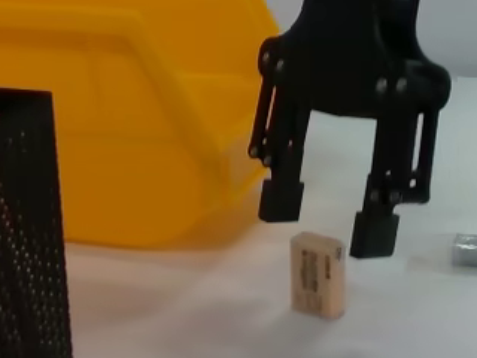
Give an estimate of the overall length of the eraser @ column 319, row 275.

approximately 36mm

Jaw opening for the eraser @ column 319, row 275?

approximately 23mm

Estimate depth: the eraser @ column 319, row 275.

approximately 375mm

what is distance of the yellow bin @ column 111, row 97 to the camera

approximately 417mm

